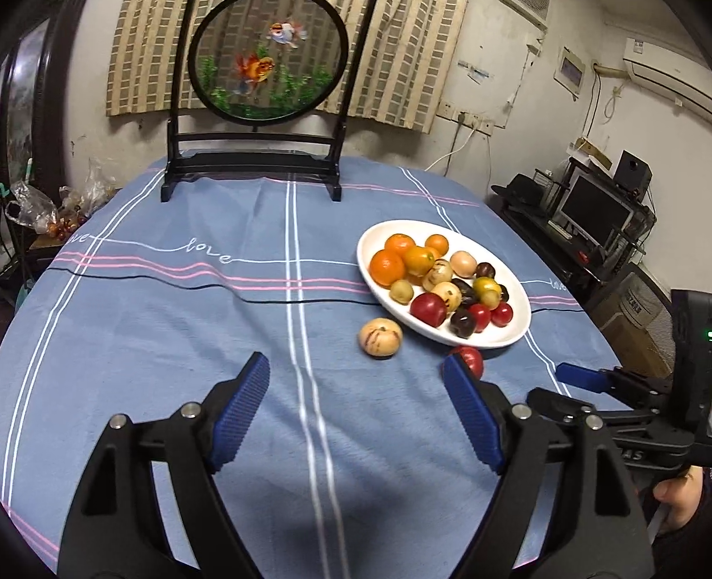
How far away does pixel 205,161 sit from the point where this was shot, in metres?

0.447 m

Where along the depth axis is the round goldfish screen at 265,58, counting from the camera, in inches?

13.7 in

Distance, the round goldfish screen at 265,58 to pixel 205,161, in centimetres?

23.2 cm

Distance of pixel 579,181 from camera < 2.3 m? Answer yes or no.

yes

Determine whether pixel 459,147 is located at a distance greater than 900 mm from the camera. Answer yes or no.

yes

